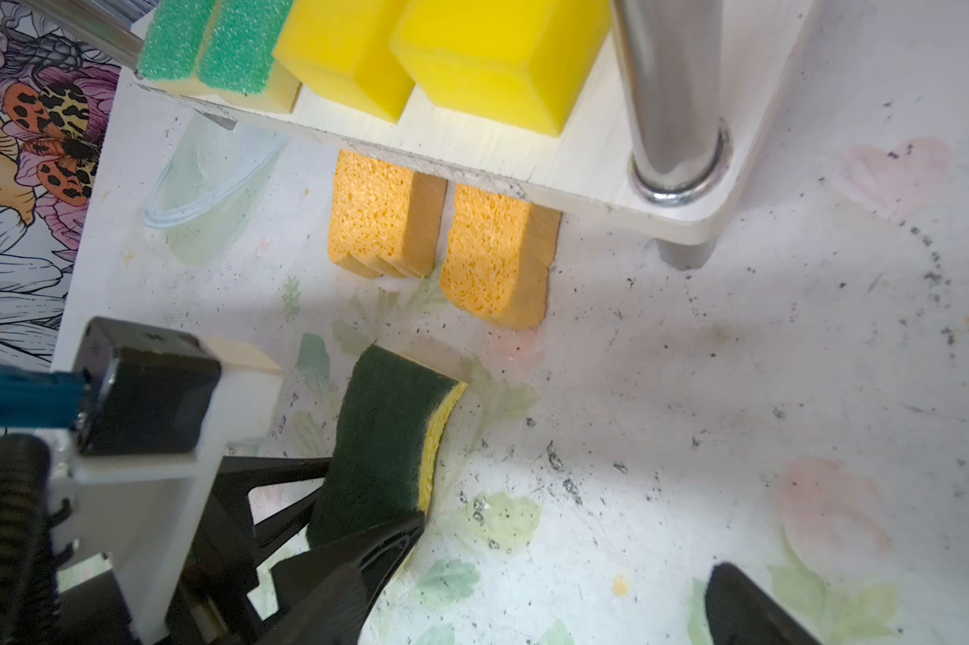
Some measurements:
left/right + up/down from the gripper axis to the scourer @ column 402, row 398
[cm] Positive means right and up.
[-7.1, -2.3]

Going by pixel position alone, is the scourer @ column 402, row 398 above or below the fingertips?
above

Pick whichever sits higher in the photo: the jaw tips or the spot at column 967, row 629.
the jaw tips

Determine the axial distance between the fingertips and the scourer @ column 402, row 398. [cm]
12.1

